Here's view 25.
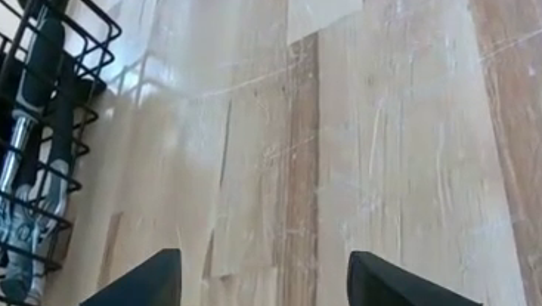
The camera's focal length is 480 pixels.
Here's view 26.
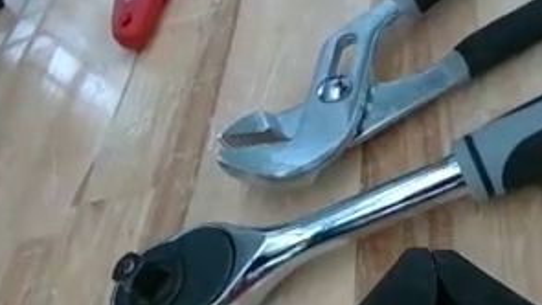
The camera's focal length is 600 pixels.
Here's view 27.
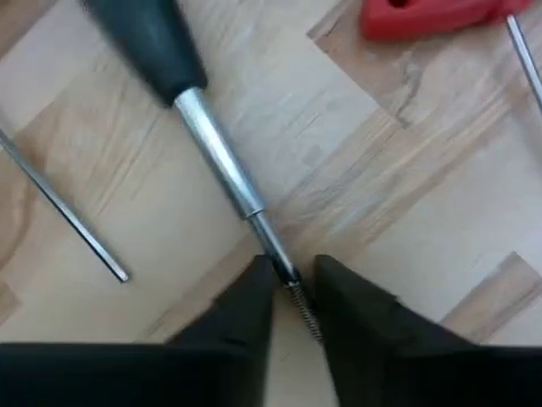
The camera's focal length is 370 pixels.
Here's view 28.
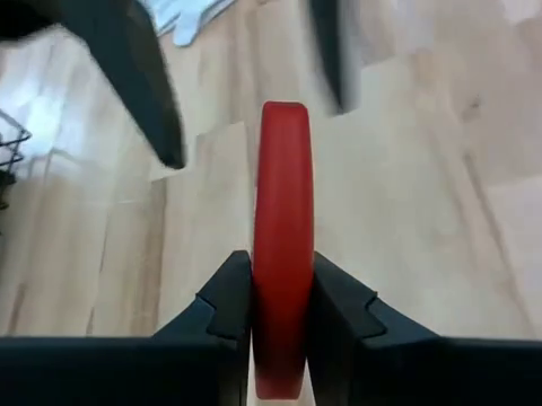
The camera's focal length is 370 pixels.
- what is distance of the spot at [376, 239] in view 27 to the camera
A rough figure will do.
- Approximately 10 cm.
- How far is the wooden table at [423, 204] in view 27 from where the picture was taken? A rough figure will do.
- Approximately 10 cm.
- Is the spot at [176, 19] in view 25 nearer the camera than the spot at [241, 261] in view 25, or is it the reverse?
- That would be the spot at [241, 261] in view 25.
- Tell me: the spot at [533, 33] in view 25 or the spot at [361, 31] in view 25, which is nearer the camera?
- The nearer one is the spot at [533, 33] in view 25.
